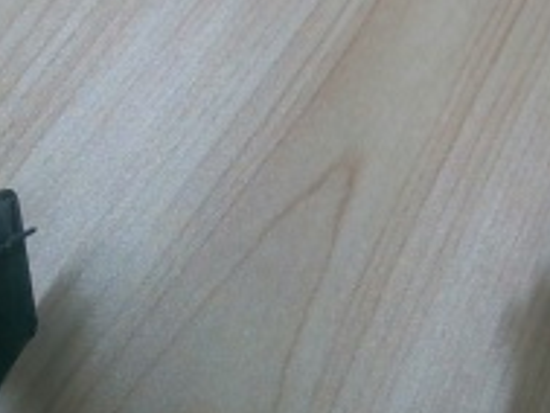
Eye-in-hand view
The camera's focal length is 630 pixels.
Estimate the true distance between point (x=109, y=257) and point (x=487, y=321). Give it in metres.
0.062 metres.
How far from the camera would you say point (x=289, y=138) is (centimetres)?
11.3 centimetres.
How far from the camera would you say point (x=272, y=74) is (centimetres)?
11.9 centimetres.
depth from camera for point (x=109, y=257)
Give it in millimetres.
103 millimetres.
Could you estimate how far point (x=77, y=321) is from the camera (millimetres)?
98 millimetres.
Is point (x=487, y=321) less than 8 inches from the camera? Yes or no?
Yes.
